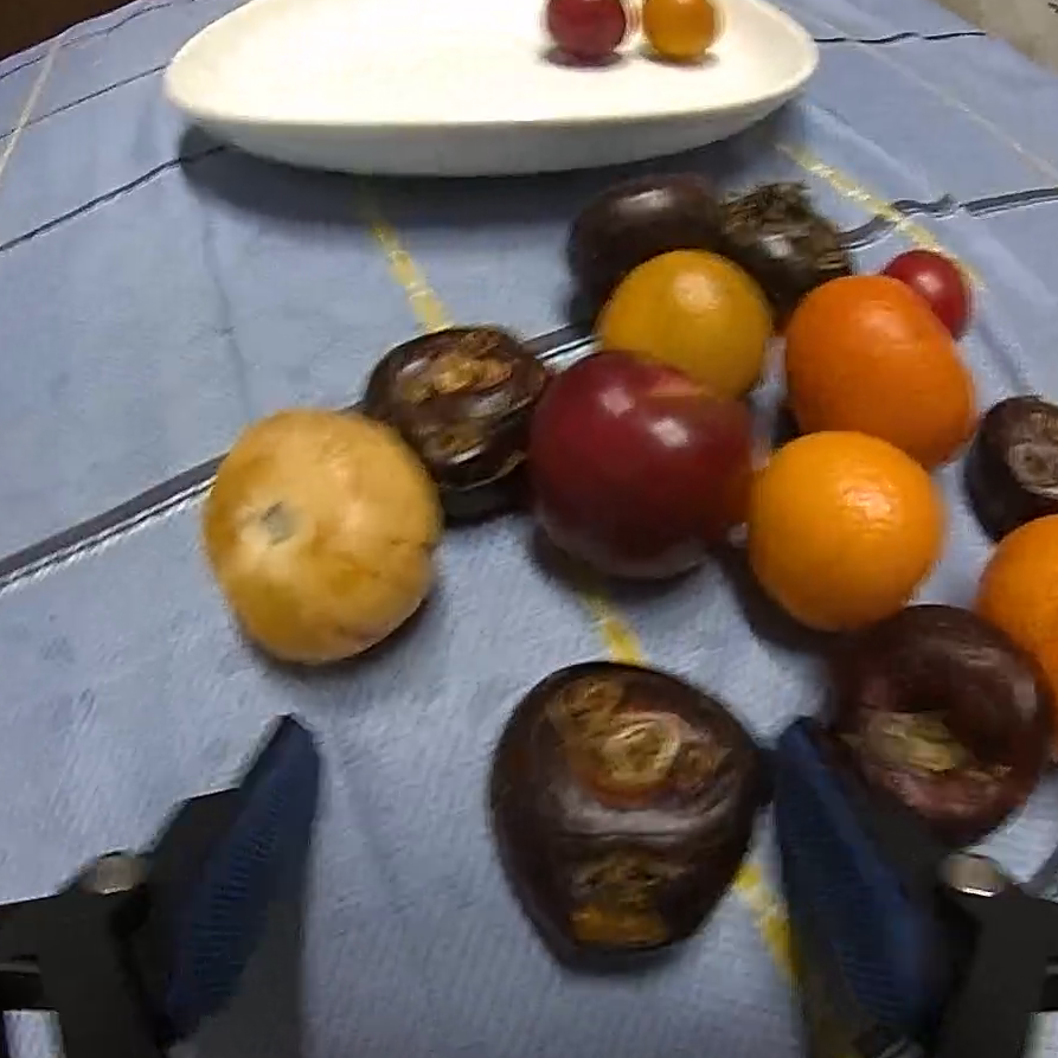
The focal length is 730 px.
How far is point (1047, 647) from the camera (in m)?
0.096
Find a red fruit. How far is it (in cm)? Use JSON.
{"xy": [641, 462], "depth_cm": 11.4}
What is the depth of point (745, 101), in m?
0.180
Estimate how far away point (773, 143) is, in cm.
23.5
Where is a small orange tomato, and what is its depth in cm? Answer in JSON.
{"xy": [680, 23], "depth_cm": 24.0}
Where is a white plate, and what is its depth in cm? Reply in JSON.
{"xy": [410, 66], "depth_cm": 26.0}
